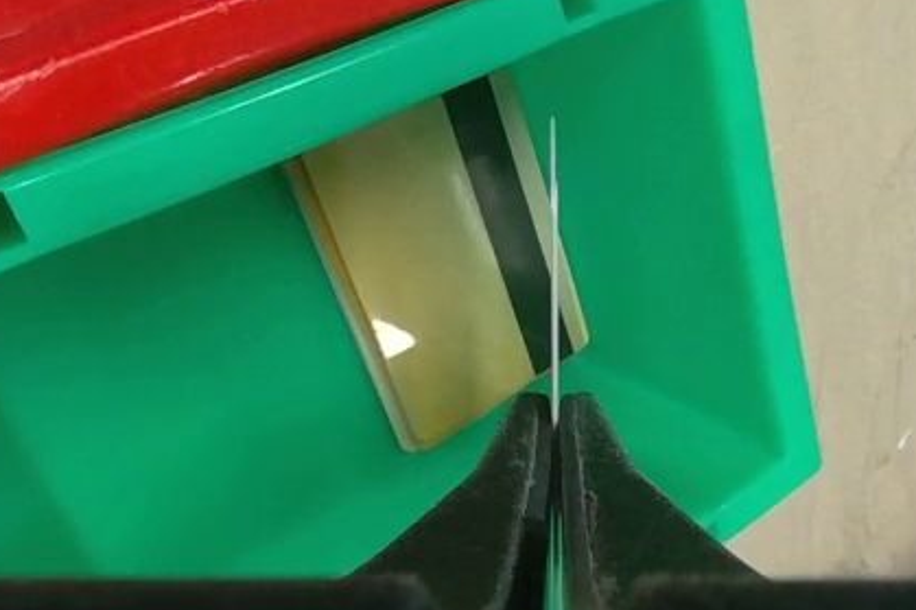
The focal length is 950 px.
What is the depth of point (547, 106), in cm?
21.7
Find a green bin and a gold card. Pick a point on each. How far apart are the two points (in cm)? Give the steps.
Green bin: pixel (27, 381), depth ~ 18.8 cm
Gold card: pixel (420, 191), depth ~ 21.7 cm
Gap in the image plane ~ 8.5 cm
Depth gap = 21.7 - 18.8 = 2.9 cm
Distance = sqrt(gap in the image plane**2 + depth gap**2) = sqrt(8.5**2 + 2.9**2) = 9.0 cm
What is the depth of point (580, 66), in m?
0.20
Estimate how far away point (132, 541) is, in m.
0.21
